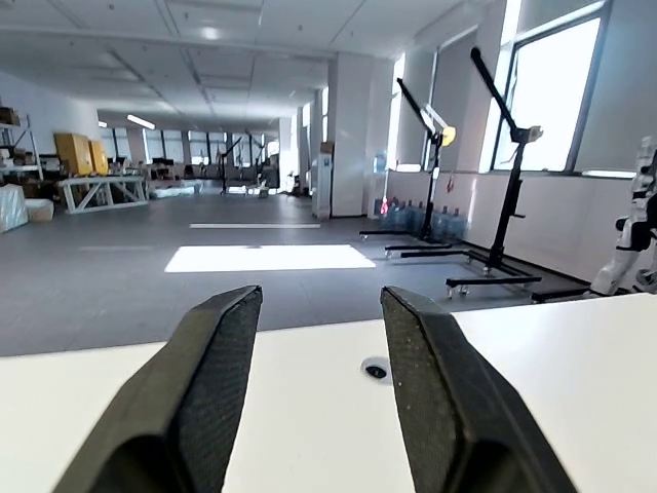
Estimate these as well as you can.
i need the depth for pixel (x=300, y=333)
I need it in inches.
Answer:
18.7 in
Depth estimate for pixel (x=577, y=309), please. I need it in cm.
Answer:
59.7 cm
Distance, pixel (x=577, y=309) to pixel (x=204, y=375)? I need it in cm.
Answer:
73.5 cm
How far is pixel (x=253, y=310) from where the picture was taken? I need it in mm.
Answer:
82 mm
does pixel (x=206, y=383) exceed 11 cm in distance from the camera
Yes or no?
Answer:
no
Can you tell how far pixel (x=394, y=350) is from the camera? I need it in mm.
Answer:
84 mm
